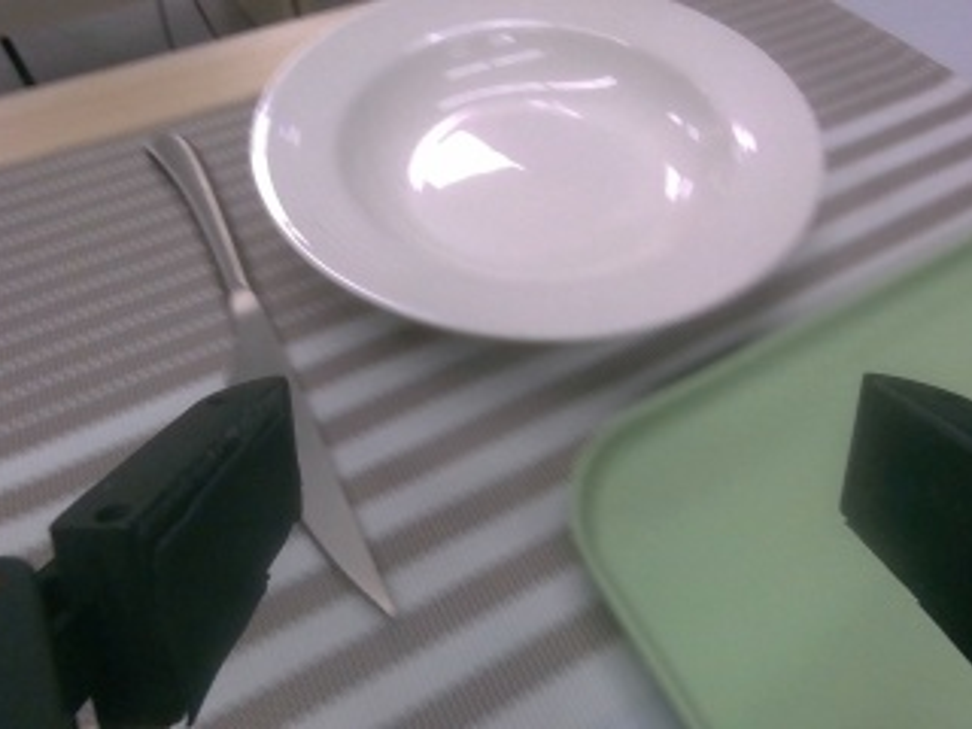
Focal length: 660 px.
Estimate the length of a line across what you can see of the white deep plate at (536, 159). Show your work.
Actual size ≈ 20.0 cm
Opposite edges: (256, 170), (821, 170)
Apparent size = 821 - 256 = 565 px
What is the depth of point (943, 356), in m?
0.226
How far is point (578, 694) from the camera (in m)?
0.170
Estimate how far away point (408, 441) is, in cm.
20.9
